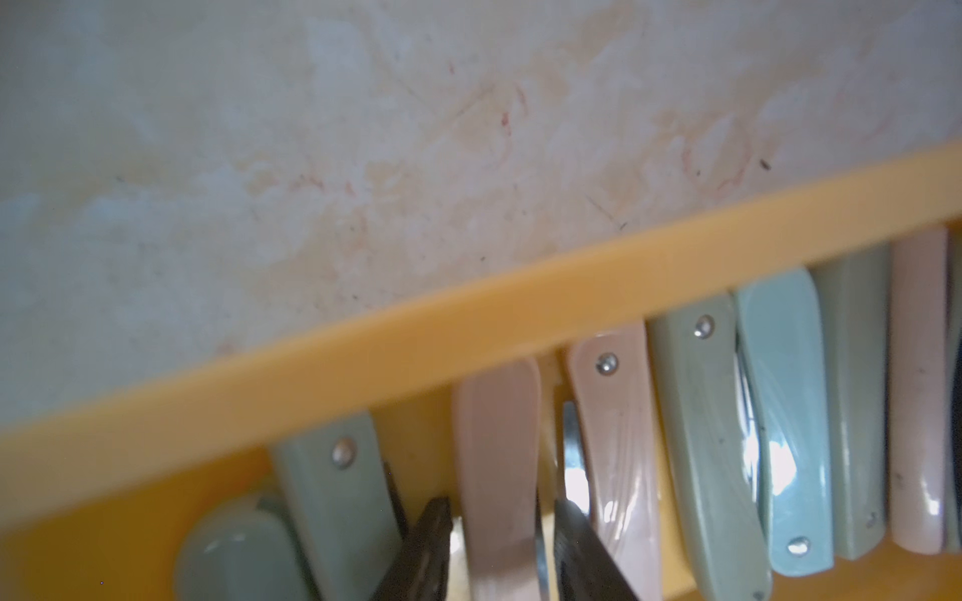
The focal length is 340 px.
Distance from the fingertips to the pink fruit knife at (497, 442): 2.5 centimetres.
